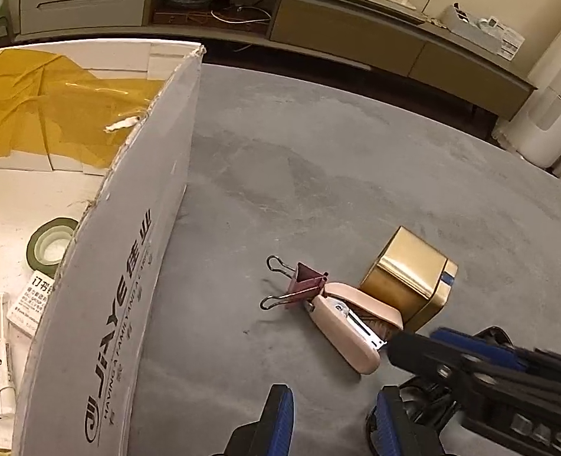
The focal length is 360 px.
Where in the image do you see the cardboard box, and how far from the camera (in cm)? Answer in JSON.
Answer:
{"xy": [117, 315], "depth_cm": 13.5}

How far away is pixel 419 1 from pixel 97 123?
5.466ft

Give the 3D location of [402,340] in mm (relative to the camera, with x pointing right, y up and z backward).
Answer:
(58, -53, -160)

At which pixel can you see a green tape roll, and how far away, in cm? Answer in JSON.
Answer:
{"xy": [49, 245], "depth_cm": 22.6}

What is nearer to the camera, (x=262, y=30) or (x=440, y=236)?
(x=440, y=236)

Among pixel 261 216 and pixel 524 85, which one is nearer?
pixel 261 216

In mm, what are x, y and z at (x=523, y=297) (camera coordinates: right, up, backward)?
(240, -60, -297)

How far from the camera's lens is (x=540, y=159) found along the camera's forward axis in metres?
1.509

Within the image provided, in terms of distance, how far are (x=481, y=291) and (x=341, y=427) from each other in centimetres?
18.8

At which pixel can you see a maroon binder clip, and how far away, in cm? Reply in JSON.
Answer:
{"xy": [300, 283], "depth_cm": 21.8}

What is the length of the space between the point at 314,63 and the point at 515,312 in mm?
1507

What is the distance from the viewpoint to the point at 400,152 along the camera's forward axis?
399 millimetres

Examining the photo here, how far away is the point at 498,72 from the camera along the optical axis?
4.181 ft

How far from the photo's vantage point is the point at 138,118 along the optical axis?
236mm

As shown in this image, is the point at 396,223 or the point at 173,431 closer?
the point at 173,431

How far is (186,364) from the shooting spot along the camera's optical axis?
197mm

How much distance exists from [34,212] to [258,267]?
0.188 m

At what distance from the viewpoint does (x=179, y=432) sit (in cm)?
17.0

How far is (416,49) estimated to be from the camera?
1.255 meters

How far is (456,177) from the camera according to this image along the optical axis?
1.309 feet
